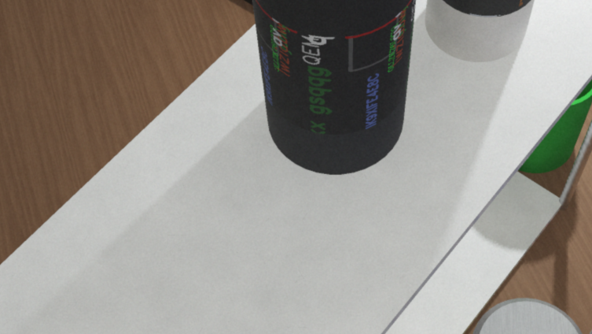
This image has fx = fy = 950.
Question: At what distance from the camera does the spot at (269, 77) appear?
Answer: 46.5 centimetres

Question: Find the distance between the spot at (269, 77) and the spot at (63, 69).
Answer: 44.3 centimetres

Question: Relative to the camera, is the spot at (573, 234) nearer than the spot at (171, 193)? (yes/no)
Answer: no

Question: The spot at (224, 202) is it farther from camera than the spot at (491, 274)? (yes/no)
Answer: no

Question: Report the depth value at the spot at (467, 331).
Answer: 71.7 centimetres

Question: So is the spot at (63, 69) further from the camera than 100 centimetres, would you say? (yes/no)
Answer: no

